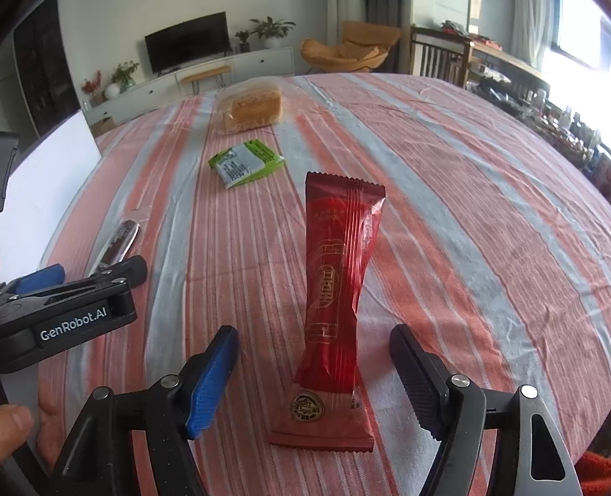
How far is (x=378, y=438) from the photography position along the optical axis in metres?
0.09

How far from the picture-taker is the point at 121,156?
0.30 meters

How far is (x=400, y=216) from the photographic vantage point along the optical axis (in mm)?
176

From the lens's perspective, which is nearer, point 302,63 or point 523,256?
point 523,256

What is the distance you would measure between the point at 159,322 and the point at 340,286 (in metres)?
0.11

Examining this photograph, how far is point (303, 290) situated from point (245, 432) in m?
0.08

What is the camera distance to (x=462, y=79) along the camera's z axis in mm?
1288

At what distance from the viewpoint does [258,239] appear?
0.17 meters

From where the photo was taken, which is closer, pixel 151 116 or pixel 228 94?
pixel 228 94

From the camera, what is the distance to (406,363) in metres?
0.09

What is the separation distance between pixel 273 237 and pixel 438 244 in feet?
0.36

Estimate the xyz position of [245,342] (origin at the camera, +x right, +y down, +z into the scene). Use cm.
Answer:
(-3.1, 4.8, 12.2)

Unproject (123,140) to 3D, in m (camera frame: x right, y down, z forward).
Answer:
(-0.332, -0.201, 0.353)

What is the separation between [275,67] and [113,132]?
92.45 inches

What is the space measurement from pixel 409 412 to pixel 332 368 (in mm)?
47

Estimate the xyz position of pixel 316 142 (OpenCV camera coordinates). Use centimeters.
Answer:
(1.1, -11.1, 25.4)

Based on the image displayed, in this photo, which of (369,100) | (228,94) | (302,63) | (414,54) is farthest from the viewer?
(302,63)

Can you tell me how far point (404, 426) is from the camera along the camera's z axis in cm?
8.9

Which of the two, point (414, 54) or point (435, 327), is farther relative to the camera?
point (414, 54)

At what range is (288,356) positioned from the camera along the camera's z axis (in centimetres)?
11.6

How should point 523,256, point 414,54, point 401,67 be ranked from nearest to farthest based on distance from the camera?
point 523,256 → point 414,54 → point 401,67

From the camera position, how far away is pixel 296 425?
0.09m

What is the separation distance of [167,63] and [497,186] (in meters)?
3.00
